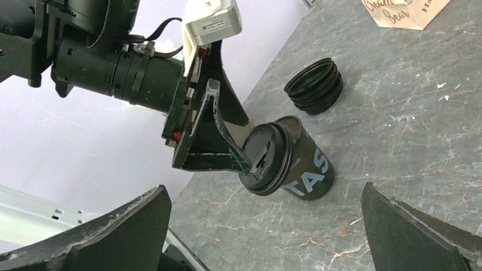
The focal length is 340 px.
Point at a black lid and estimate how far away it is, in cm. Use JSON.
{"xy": [264, 148], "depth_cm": 38.9}
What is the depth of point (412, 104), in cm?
43.0
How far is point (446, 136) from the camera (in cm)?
36.6
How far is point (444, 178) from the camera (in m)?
0.34
